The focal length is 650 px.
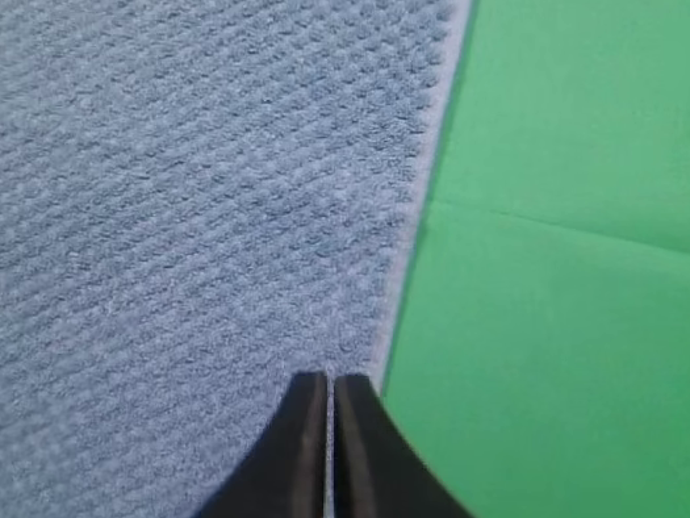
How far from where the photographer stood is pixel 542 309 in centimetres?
24.1

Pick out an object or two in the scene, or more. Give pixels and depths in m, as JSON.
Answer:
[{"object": "towel", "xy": [158, 196], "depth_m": 0.257}]

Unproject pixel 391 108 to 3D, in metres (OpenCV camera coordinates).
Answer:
(0.018, -0.058, 0.249)

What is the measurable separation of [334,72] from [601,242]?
0.119 m

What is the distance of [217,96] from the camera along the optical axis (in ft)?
0.844

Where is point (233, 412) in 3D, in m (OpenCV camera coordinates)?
(-0.043, 0.059, 0.251)

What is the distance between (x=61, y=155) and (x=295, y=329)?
4.73 inches

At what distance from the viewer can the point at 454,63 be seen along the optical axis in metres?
0.248

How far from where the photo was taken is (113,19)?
0.264 meters

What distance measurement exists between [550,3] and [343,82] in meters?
0.083

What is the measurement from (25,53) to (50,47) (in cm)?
1.1

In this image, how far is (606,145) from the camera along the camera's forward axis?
241 millimetres

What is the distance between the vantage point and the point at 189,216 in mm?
256

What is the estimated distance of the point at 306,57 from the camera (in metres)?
0.254

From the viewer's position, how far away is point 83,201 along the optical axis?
0.261 metres
